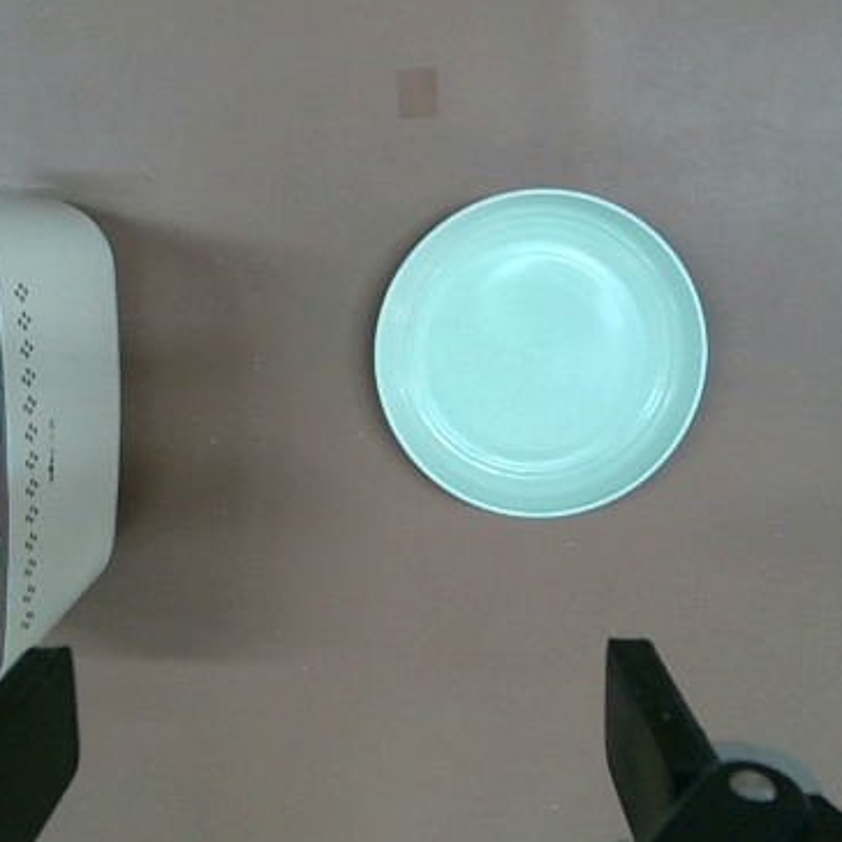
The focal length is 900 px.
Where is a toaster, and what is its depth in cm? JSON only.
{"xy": [38, 431], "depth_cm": 42.3}
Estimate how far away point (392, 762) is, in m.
0.591
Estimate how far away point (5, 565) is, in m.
0.400
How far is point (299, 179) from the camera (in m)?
0.551
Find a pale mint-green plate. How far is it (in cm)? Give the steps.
Location: (540, 355)
Edges: (373, 352), (708, 352)
Apparent size = 708 - 373 = 335 px
Actual size: about 20.1 cm
Depth = focal length * actual size / apparent size = 900 * 20.1 / 335 = 54.0 cm
